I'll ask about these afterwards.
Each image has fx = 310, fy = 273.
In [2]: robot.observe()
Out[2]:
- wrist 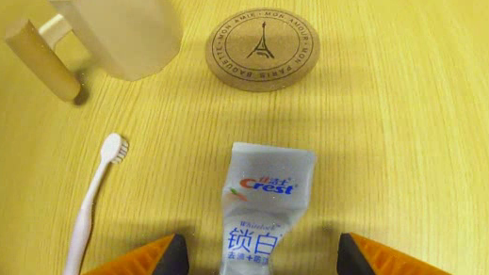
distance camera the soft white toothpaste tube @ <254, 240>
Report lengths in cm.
Approx. 14.5 cm
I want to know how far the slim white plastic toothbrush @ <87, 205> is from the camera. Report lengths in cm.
Approx. 18.3 cm
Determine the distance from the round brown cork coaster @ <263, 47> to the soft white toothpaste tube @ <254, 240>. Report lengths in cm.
Approx. 16.0 cm
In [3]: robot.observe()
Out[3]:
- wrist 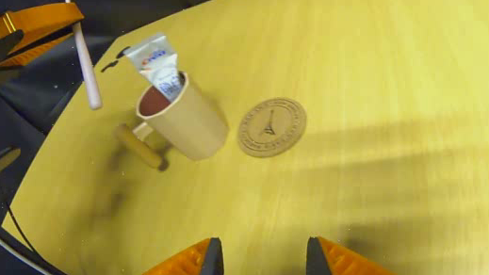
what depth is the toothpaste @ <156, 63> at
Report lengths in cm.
Approx. 30.6 cm
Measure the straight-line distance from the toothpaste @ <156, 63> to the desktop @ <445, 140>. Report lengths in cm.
Approx. 30.8 cm
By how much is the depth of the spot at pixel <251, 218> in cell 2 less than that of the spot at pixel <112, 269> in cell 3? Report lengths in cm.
18.0 cm
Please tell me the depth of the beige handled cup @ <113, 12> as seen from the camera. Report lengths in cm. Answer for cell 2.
Approx. 16.1 cm
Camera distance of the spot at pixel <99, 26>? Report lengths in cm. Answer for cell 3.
Approx. 80.8 cm
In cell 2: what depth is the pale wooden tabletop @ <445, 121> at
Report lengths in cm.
Approx. 18.4 cm
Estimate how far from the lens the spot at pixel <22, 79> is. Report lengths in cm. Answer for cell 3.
Approx. 91.2 cm
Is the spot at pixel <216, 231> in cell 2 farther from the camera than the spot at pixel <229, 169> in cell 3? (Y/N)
N
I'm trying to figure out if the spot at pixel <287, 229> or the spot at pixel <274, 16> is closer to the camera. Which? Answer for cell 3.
The spot at pixel <287, 229>
